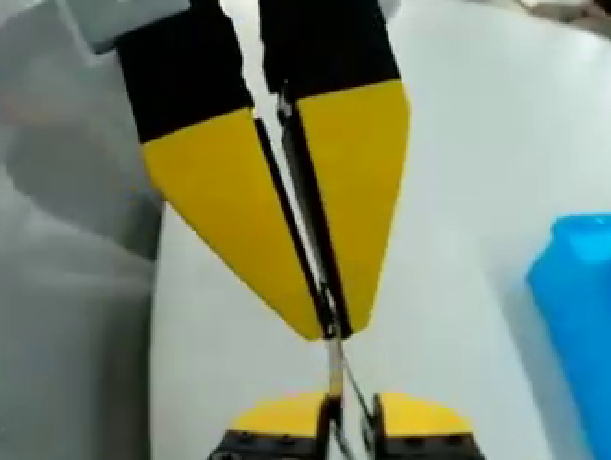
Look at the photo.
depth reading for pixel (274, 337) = 209 mm.
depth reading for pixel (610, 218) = 208 mm.
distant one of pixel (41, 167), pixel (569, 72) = Pixel (569, 72).
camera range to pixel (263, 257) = 71 mm.
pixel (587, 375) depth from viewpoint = 172 mm.
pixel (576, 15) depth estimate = 1453 mm.
